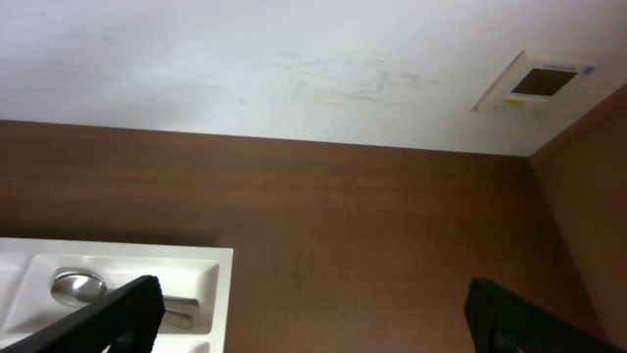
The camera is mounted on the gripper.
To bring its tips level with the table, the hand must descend 421 mm.
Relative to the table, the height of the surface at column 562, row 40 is 286 mm.
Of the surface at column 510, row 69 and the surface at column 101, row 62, the surface at column 510, row 69 is higher.
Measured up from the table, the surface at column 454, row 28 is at 283 mm.
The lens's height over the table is 519 mm.
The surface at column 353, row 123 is 65 mm above the table.
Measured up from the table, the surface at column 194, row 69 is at 161 mm.
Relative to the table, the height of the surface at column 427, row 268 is 0 mm.
